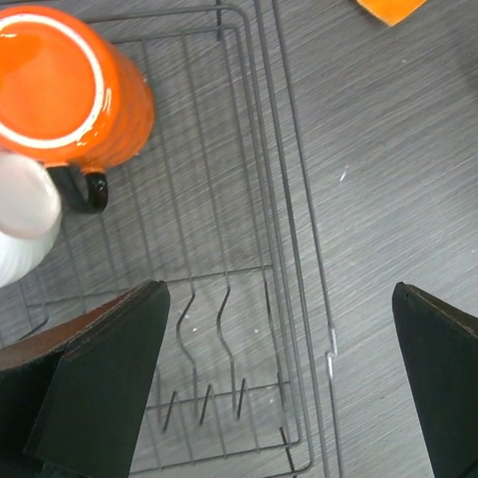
Question: Along the approach axis only, how far from the fingertips to the orange mug at <56, 94> (millimeters)?
Answer: 120

Question: For alignment with the orange mug at <56, 94>, what lateral step should the arm take (millimeters)?
Answer: left by 125

